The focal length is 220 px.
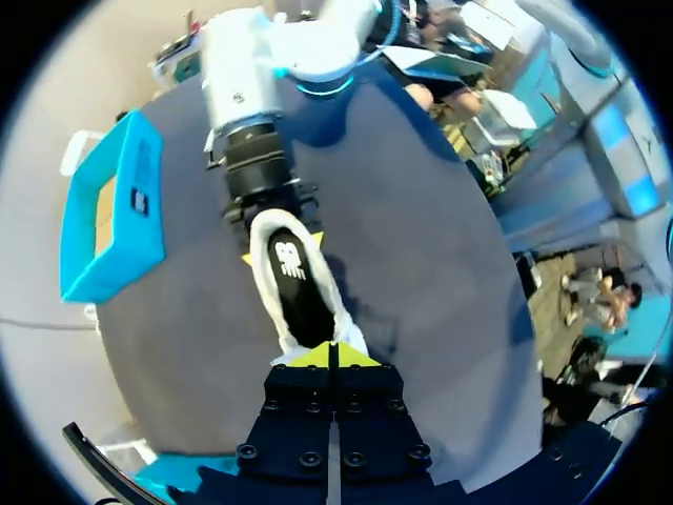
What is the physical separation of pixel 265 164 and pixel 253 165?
0.51 inches

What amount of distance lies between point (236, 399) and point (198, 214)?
343mm

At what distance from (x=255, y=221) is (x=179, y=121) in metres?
0.503

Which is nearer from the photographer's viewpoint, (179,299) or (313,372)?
(313,372)

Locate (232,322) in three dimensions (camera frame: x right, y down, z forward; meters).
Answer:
(-0.166, 0.106, 0.325)

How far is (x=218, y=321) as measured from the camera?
0.324 metres

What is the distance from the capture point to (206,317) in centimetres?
32.5

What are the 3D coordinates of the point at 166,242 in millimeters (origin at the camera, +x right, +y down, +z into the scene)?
(-332, -29, 348)

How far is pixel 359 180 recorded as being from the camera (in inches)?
14.86

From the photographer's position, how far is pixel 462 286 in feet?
1.127

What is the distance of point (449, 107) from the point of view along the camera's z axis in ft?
2.948

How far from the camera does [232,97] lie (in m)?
0.186

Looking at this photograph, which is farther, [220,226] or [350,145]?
[350,145]

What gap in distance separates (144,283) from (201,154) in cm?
30.3

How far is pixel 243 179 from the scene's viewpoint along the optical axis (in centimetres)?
21.3

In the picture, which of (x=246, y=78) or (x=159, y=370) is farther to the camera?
(x=159, y=370)

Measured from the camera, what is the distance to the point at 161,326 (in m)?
0.317
